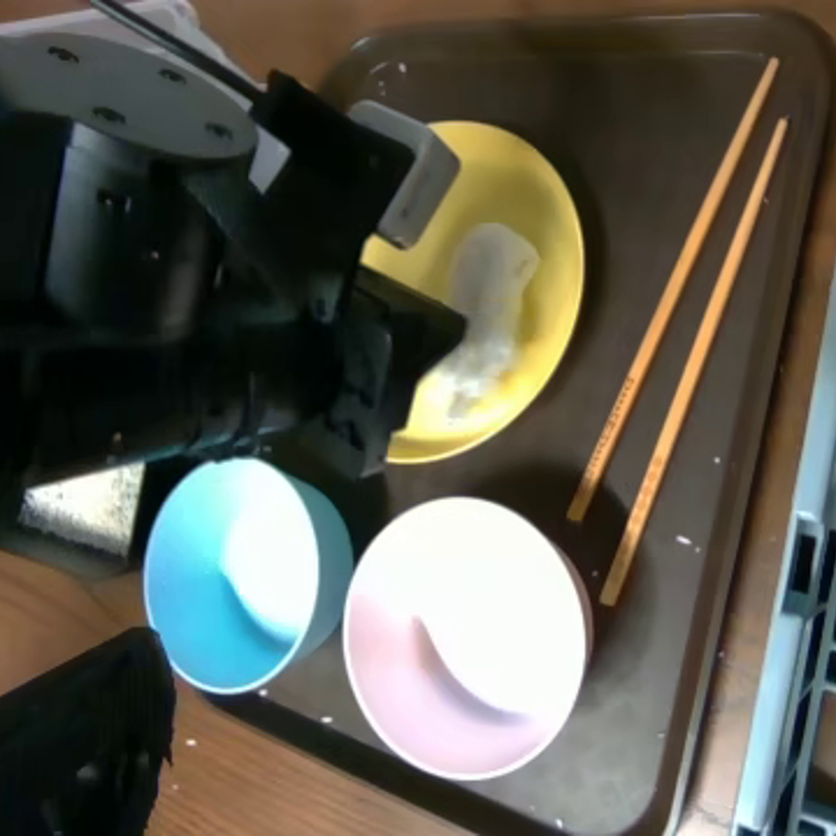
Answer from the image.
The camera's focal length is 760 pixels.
how far ahead along the gripper direction is the scrap at (486,326)
I need it in centimeters. Number only.
29.7

Distance the end effector must still advance to draw level with the plate at (525,233) (centimeters)? Number only.
32.4

What's the left-right separation from the fingertips to the scrap at (486,326) (centimeters)?
2.4 left

The gripper needs to line up with the plate at (525,233); what side-to-side move does that take (centimeters)?
0.4 left

